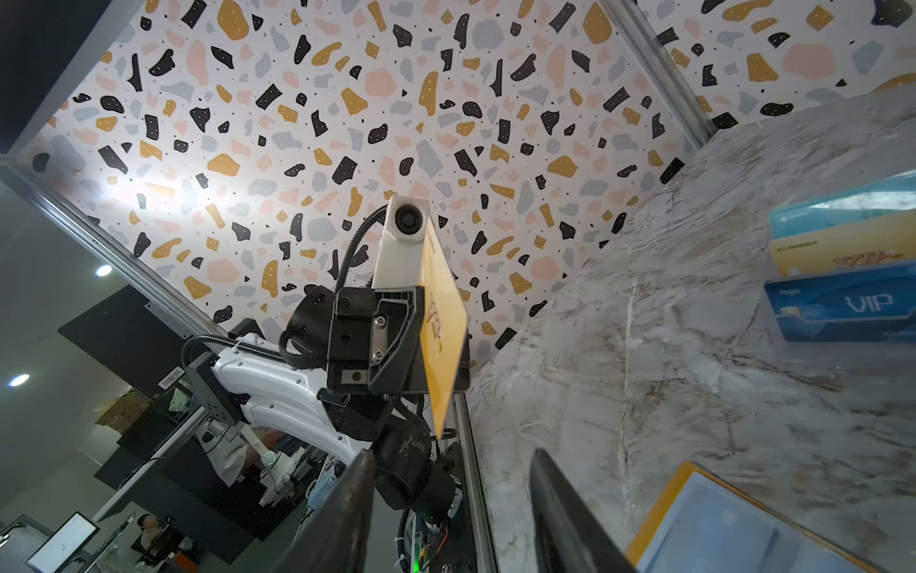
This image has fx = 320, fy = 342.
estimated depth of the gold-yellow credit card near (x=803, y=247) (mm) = 272
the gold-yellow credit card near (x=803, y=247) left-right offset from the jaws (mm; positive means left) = -301
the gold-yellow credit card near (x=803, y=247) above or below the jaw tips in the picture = above
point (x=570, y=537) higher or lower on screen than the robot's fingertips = lower
